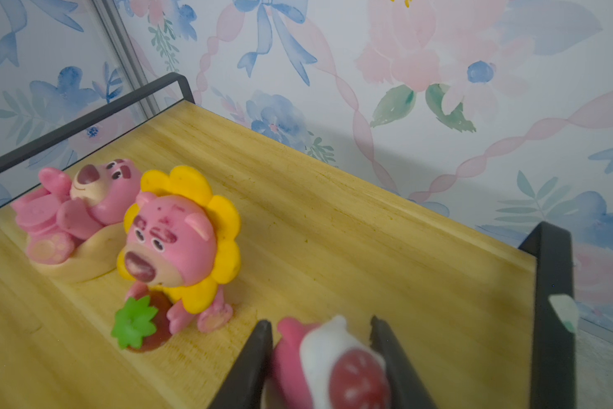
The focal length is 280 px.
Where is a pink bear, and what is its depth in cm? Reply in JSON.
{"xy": [67, 209], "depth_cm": 12.5}
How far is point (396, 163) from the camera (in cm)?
49.1
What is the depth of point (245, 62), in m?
0.517
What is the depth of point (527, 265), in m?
0.152
